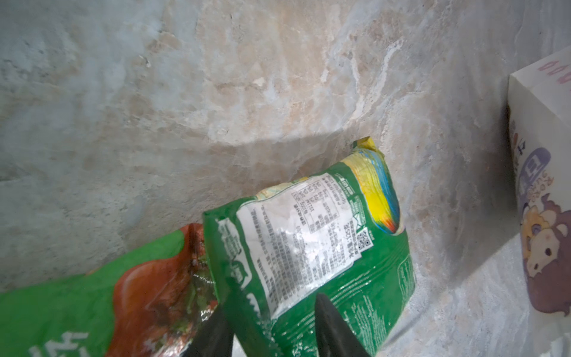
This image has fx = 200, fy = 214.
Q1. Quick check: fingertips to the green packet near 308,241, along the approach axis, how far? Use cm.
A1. Something like 1.9 cm.

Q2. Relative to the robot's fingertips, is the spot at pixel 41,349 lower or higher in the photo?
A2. The spot at pixel 41,349 is lower in the photo.

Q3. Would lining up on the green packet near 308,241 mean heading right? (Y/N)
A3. Y

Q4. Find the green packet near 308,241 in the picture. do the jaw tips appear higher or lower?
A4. The jaw tips are lower in the picture.

